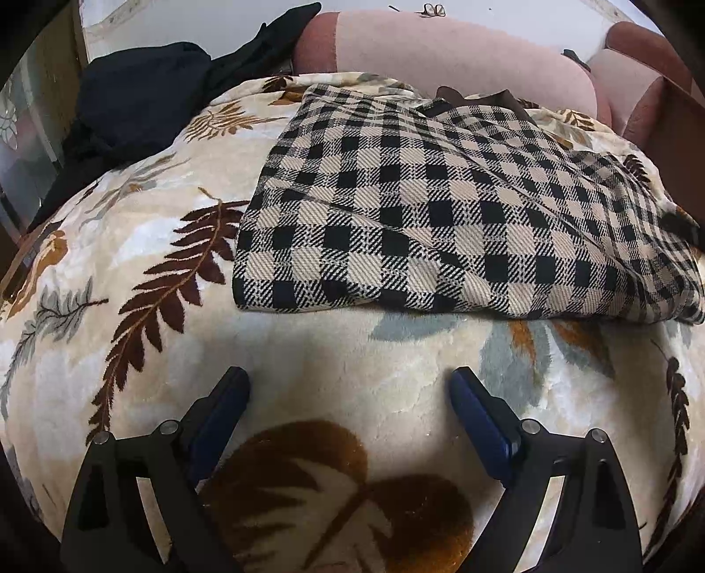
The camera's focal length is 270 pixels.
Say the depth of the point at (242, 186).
roughly 206 millimetres
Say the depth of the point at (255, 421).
roughly 100 millimetres
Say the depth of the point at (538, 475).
roughly 45 millimetres
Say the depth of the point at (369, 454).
roughly 93 millimetres
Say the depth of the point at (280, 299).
roughly 126 millimetres
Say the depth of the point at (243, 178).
roughly 214 millimetres
